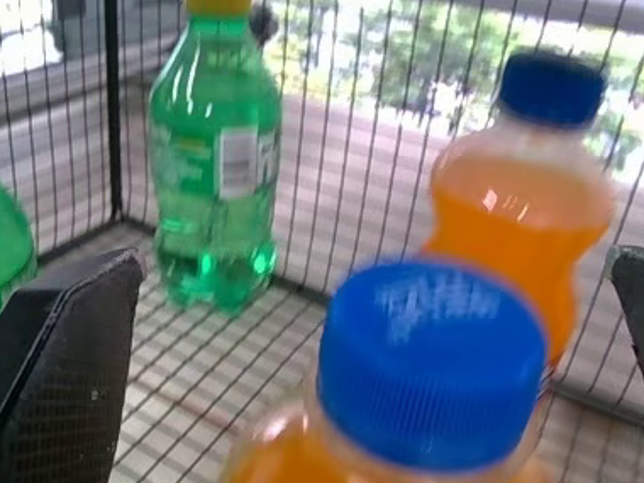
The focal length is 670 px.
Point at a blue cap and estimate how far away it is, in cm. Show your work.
Pixel: (433, 365)
Opposite edges: (320, 340), (538, 390)
Apparent size = sqrt((538 - 320)**2 + (390 - 340)**2) = 224 px
True size ~ 3.2 cm
Depth = focal length * true size / apparent size = 670 * 3.2 / 224 = 9.6 cm
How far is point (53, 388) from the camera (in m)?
0.069
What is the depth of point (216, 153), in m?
0.307
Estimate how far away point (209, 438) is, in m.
0.278
